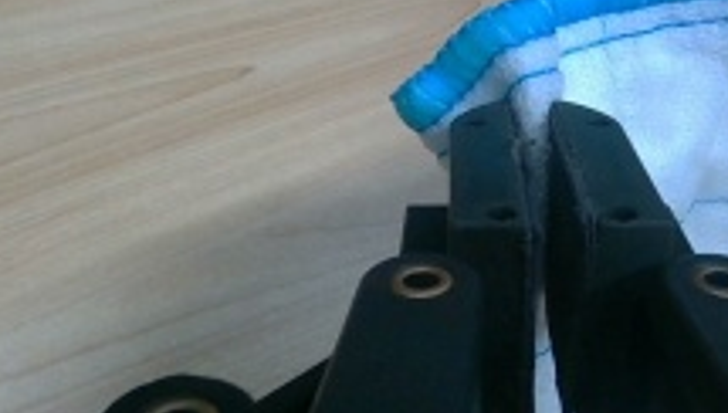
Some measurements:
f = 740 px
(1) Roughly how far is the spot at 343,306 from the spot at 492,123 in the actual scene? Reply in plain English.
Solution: Straight-line distance, the spot at 343,306 to the spot at 492,123: 11.2 centimeters.
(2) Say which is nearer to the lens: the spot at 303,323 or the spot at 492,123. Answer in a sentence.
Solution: Between the spot at 303,323 and the spot at 492,123, the one more in the foreground is the spot at 492,123.
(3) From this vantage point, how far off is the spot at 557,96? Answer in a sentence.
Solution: From the look of it, the spot at 557,96 is 9.8 centimeters from the camera.
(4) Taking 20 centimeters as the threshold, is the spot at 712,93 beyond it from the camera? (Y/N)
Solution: N
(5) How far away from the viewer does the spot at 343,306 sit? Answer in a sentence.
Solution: From the viewpoint of this photo, the spot at 343,306 is 19.7 centimeters away.
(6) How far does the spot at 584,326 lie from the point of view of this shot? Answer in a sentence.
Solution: The distance from the camera to the spot at 584,326 is 7.6 centimeters.
